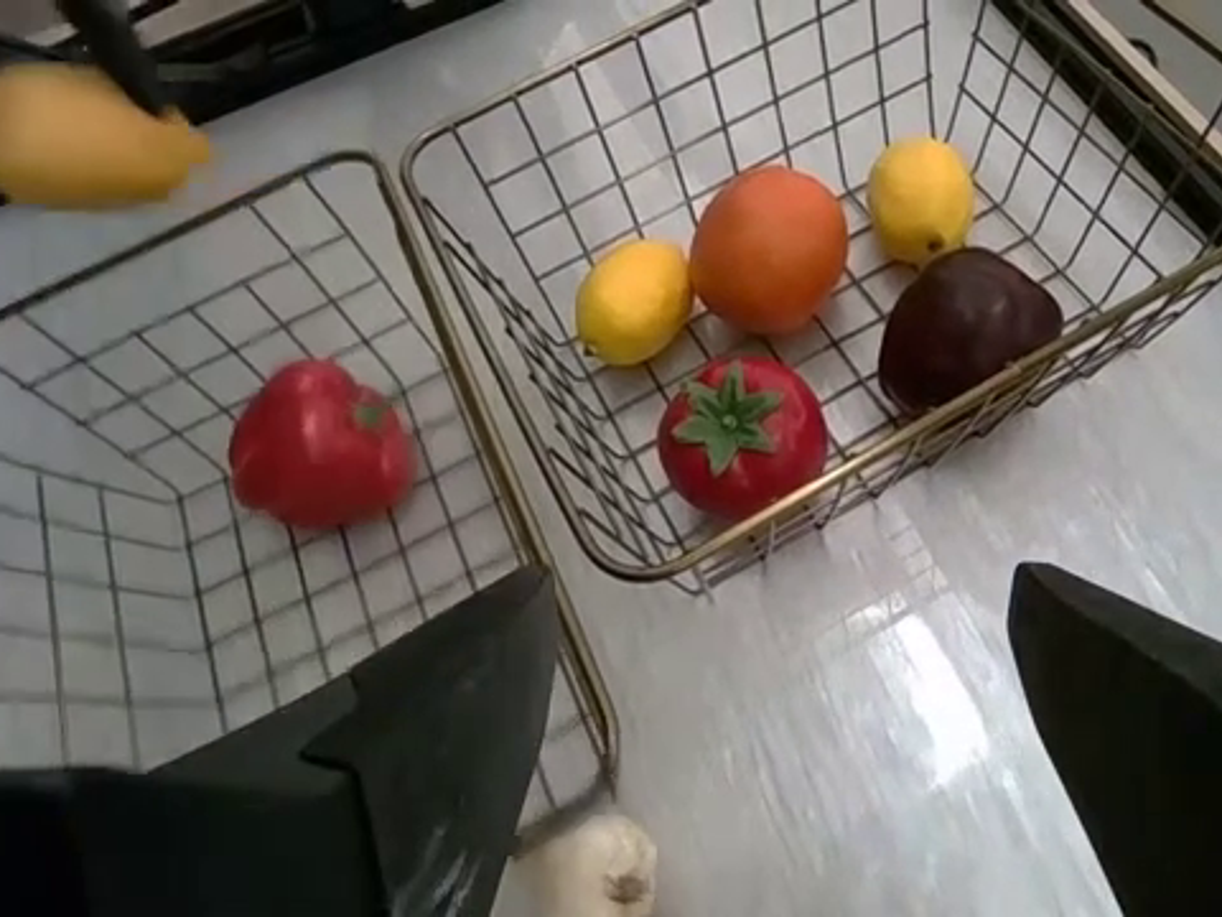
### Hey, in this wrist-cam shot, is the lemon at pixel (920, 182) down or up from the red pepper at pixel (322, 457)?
up

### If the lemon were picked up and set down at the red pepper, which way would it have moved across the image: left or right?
left

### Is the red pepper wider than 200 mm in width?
no

